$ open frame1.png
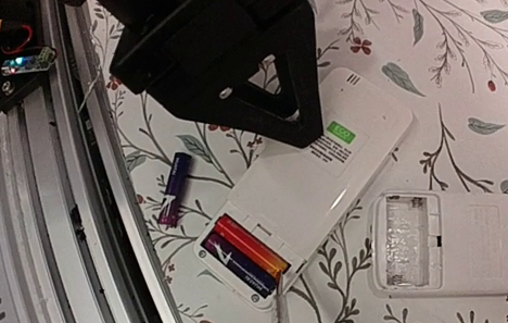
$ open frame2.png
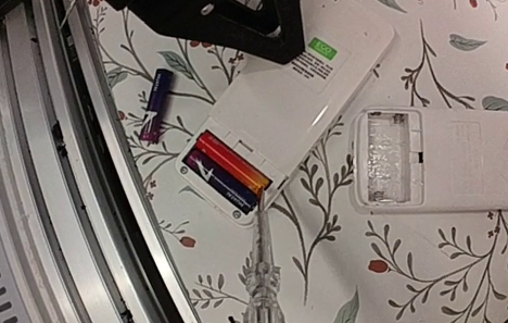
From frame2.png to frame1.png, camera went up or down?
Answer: up
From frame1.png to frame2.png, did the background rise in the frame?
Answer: yes
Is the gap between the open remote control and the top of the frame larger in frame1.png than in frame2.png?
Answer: yes
